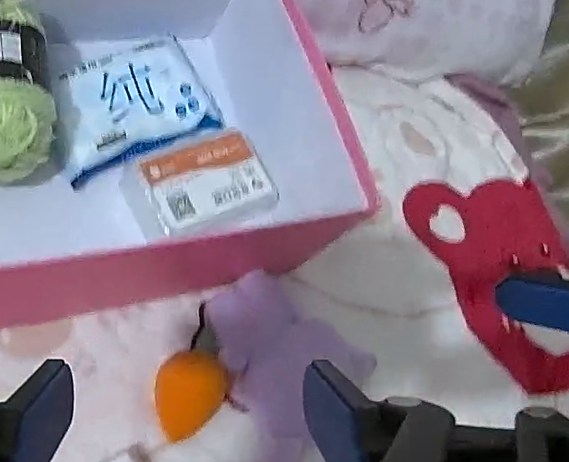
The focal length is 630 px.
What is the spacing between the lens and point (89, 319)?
35.2cm

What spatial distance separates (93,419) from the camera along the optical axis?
0.328 meters

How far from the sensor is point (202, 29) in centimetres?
46.2

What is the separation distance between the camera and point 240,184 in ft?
1.305

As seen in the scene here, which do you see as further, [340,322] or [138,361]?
[340,322]

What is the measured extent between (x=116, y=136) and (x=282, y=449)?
22.0 centimetres

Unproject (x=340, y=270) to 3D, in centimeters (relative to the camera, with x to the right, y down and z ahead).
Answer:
(4.0, 2.8, 44.4)

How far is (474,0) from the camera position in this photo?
0.512m

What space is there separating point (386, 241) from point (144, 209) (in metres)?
0.192

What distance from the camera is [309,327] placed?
14.82 inches

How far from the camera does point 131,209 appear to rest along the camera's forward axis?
38.8 cm

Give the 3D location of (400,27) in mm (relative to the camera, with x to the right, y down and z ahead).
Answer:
(102, -170, 506)

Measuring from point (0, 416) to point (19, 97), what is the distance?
0.837ft

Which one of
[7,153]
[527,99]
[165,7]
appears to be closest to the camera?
[7,153]

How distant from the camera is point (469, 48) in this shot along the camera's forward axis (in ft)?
1.788

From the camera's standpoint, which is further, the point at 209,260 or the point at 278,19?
the point at 278,19

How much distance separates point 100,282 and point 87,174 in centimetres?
10.5

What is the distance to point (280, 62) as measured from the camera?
405mm

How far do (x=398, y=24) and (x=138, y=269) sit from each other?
327 mm

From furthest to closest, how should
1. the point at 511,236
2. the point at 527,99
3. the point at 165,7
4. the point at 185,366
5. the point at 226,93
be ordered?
the point at 527,99 > the point at 511,236 > the point at 226,93 > the point at 165,7 > the point at 185,366

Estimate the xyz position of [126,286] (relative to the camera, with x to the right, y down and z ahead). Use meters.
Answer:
(-0.082, 0.029, 0.318)

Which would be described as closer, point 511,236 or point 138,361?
point 138,361

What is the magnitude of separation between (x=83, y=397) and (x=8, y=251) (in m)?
0.098
